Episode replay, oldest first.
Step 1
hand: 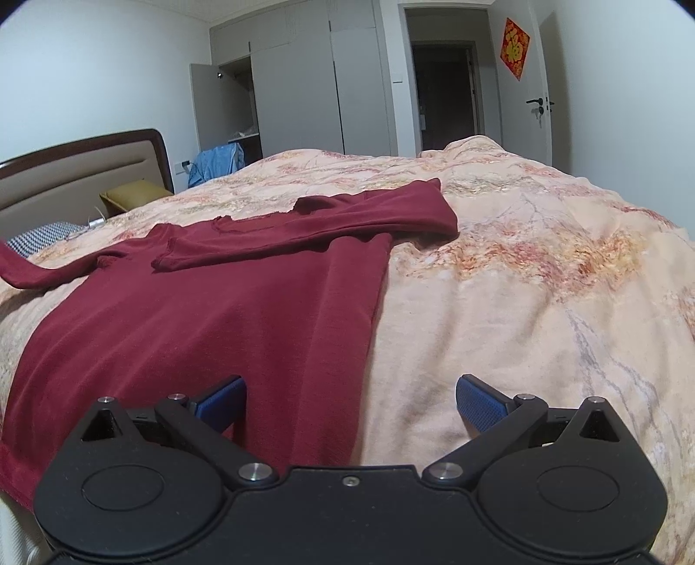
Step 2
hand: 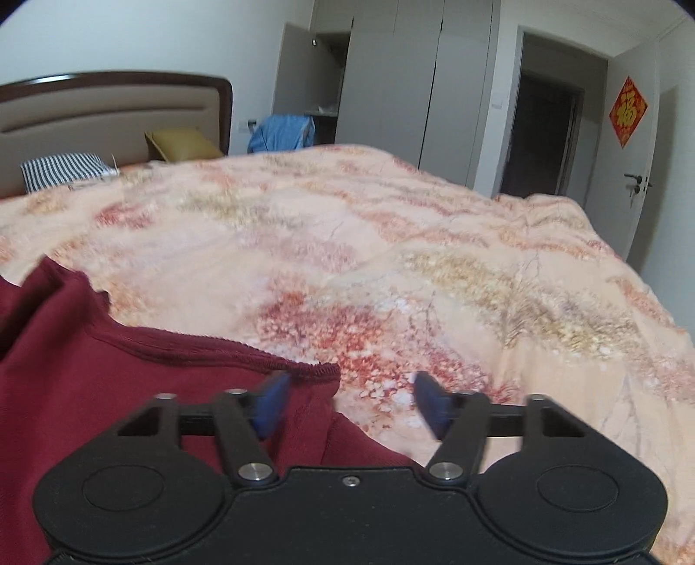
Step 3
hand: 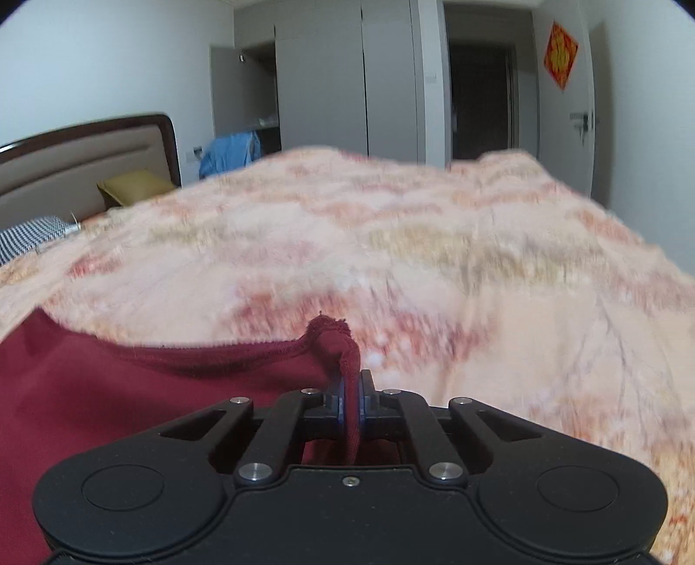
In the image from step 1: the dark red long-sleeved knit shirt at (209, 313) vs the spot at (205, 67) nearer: the dark red long-sleeved knit shirt at (209, 313)
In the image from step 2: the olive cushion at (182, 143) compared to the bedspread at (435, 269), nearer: the bedspread
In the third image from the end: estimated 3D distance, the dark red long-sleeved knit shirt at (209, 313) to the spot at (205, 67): 3.52 m
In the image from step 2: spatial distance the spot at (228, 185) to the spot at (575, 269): 0.79 m
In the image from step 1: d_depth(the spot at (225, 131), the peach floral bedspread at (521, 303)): 2.74 m
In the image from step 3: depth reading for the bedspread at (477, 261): 0.36 m
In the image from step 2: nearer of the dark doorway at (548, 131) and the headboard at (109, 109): the headboard
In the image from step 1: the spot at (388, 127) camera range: 2.63 m
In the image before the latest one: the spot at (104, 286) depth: 0.28 m
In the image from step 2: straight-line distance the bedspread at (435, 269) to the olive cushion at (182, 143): 1.67 m
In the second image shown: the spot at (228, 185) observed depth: 0.74 m
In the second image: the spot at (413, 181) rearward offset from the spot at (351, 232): 0.69 m
